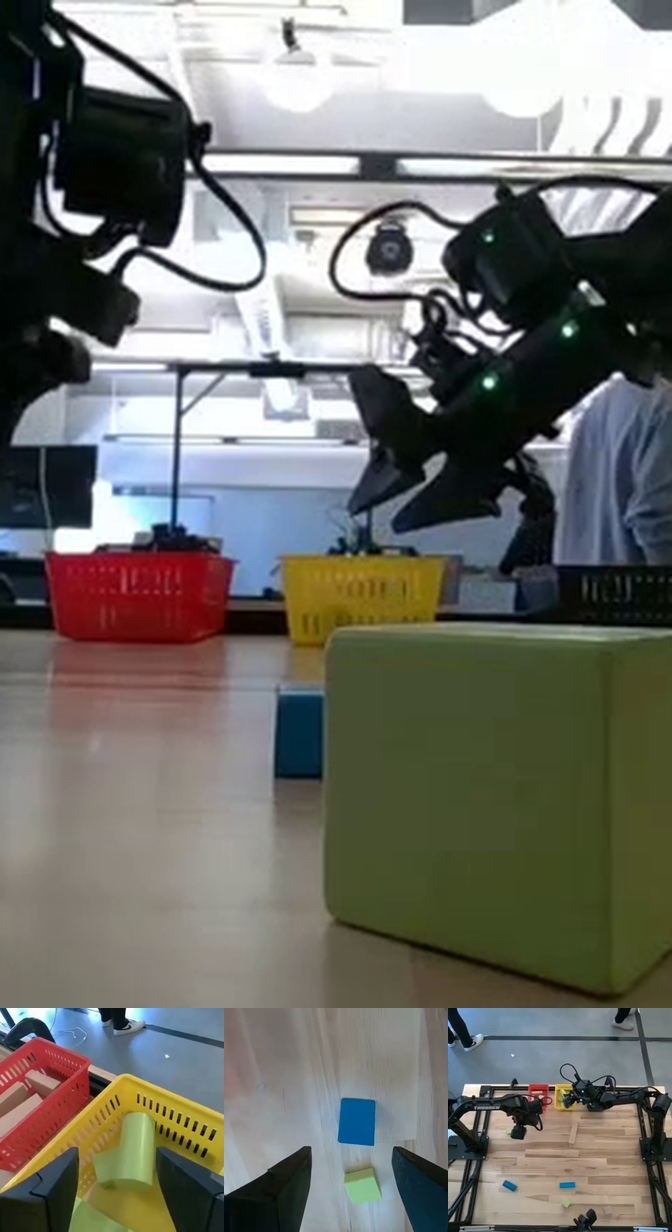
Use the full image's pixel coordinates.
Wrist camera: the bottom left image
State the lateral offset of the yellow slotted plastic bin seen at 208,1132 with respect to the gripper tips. right 2.9 inches
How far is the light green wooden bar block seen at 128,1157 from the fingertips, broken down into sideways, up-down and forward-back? right 0.5 inches, then down 1.3 inches, then forward 2.0 inches
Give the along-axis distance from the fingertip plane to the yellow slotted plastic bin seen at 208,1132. roughly 1.8 inches
